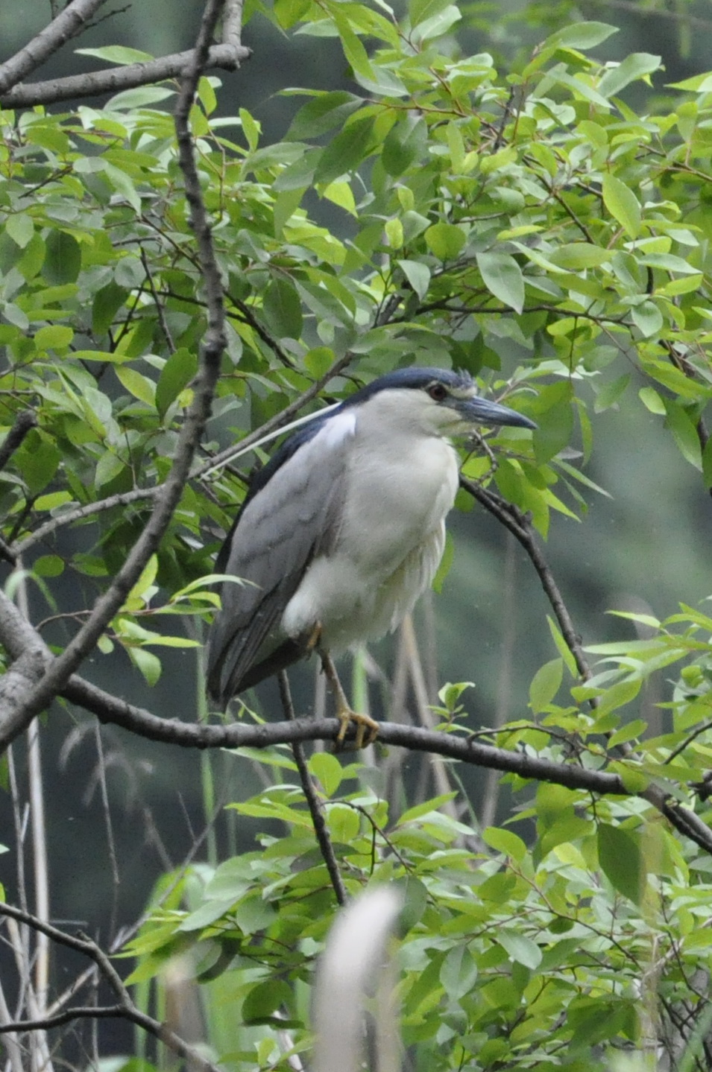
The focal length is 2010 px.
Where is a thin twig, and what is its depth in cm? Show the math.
Pixel: (312, 796)
Edge pixels: (280, 670), (342, 906)
Size in pixels = √((342 - 280)² + (906 - 670)²) = 244 px
Actual size ≈ 20.1 cm
Distance = focal length × actual size / size in pixels = 2010 × 20.1 / 244 = 165.6 cm
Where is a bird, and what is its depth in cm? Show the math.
Pixel: (344, 531)
Edge pixels: (222, 708), (450, 373)
Size in pixels = √((450 - 222)² + (708 - 373)²) = 405 px
Actual size ≈ 42.2 cm
Distance = focal length × actual size / size in pixels = 2010 × 42.2 / 405 = 209.4 cm
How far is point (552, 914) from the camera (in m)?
1.716
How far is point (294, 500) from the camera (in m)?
2.096
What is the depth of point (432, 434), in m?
2.085
